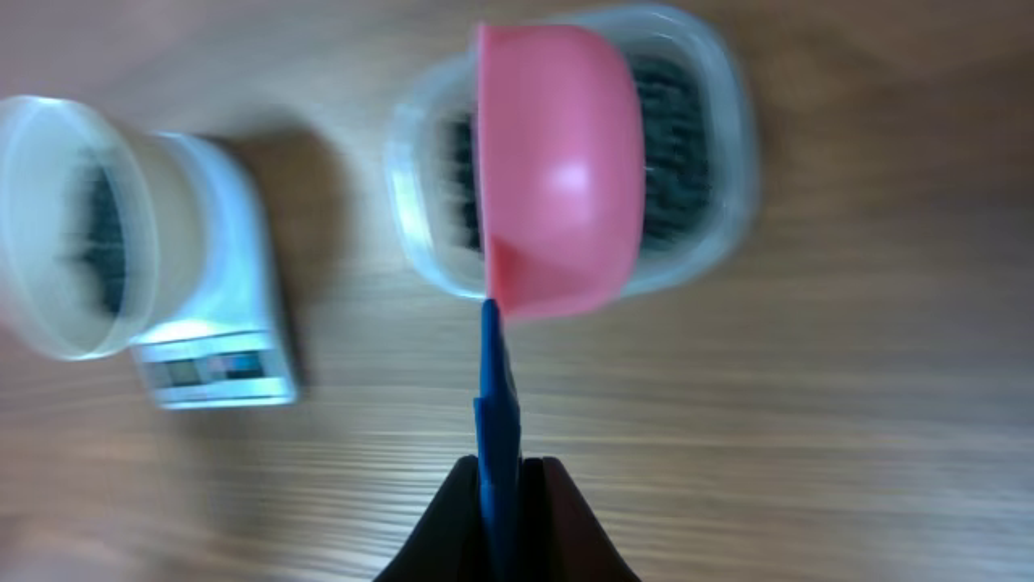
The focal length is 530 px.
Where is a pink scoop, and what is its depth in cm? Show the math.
Location: (561, 183)
Endpoints: (479, 172), (643, 172)
Size in the image = 643 − 479 = 164 px
True size ≈ 4.3 cm
Distance from the camera = focal length × true size / size in the image = 530 × 4.3 / 164 = 13.9 cm
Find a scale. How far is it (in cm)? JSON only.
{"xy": [214, 356], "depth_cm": 41.5}
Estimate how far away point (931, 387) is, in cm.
25.4
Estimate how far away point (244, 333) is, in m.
0.395
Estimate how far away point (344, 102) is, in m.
0.355
